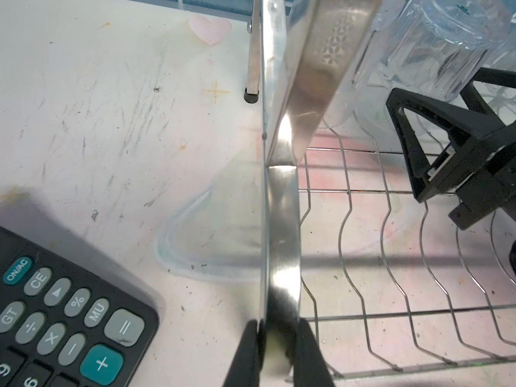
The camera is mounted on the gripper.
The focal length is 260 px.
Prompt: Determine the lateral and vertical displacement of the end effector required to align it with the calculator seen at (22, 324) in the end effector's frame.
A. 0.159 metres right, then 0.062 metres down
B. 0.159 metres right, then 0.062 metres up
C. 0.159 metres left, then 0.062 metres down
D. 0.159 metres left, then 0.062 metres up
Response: C

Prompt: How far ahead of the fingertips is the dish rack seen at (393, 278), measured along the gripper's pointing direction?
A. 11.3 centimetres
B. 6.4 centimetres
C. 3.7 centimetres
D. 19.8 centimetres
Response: A

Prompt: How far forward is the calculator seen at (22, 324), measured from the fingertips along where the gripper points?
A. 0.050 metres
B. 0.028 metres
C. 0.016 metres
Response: A

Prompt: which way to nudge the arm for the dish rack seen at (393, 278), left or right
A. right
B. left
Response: A

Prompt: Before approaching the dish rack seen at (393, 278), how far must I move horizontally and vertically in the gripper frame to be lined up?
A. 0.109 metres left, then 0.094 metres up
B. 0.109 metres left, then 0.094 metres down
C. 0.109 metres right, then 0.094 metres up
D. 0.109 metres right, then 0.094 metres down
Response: D

